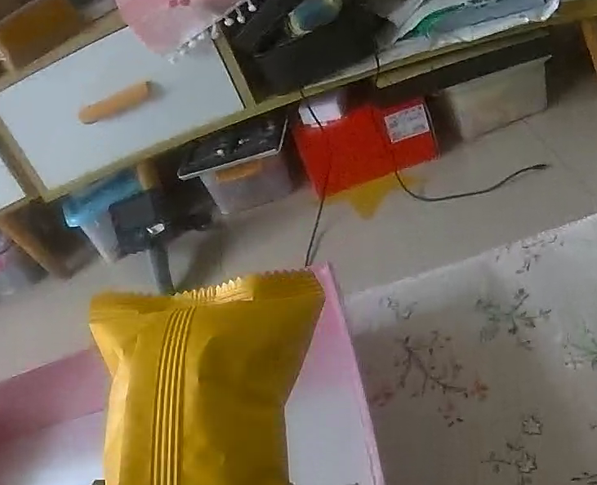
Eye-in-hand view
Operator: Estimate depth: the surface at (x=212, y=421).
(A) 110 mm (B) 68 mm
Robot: A
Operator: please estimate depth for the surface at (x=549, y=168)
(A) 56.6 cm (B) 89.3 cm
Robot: B
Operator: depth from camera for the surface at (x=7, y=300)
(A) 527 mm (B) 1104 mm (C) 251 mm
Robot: B
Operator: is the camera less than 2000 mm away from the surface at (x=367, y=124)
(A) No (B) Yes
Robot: B
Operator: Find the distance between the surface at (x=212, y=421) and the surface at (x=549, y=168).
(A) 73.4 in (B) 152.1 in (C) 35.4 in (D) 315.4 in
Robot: C
